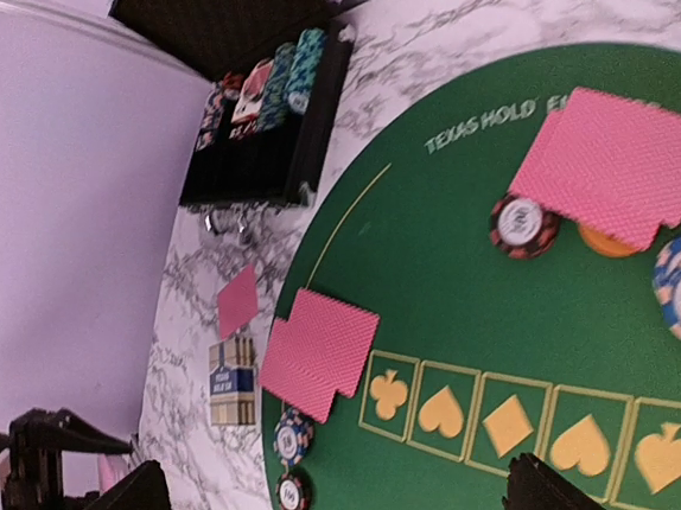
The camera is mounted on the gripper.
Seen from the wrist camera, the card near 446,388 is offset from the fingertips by 6.8 centimetres to the right.
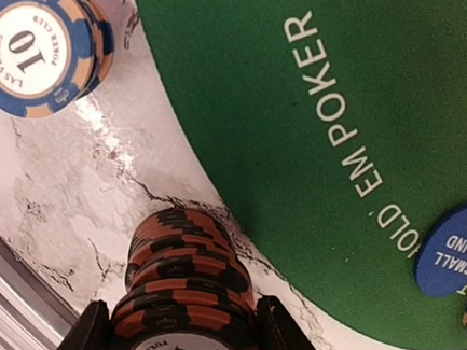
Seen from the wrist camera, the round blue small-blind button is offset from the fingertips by 12.4 centimetres to the right.
